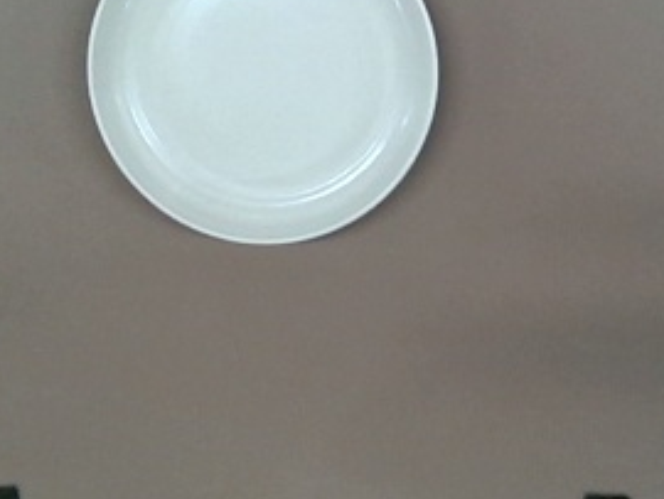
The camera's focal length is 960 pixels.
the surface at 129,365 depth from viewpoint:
24.3 inches
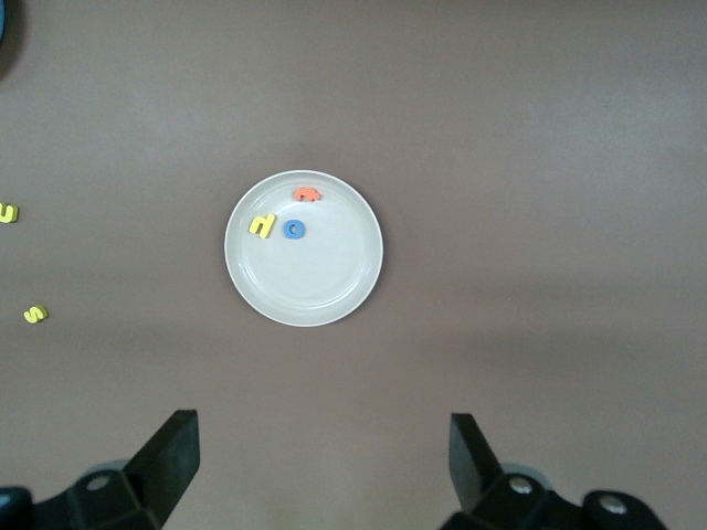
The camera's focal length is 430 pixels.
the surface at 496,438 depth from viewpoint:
23.7 inches
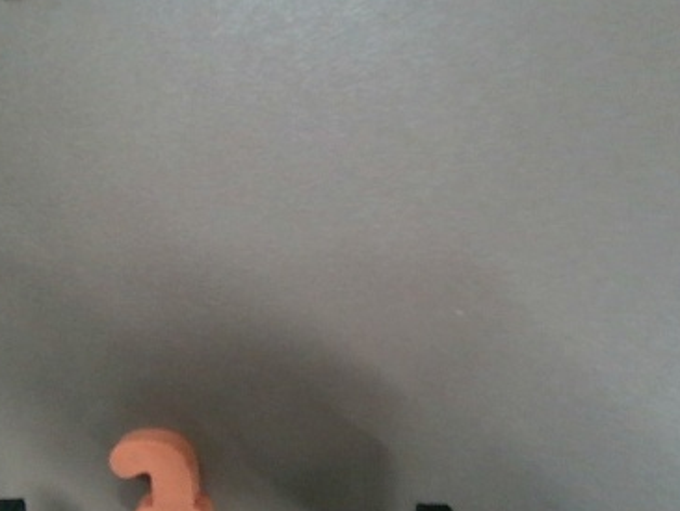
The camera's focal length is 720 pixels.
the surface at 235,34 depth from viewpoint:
6.0 inches
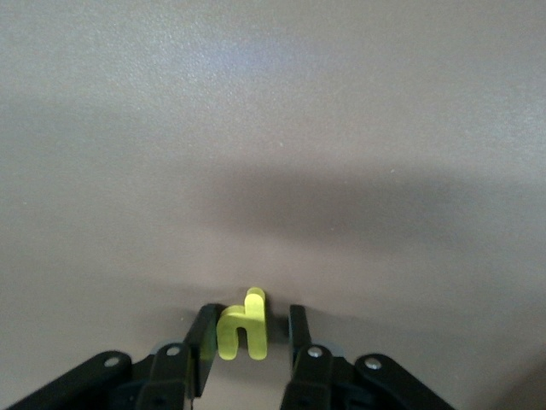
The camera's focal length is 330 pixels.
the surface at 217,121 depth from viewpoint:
5.5 inches
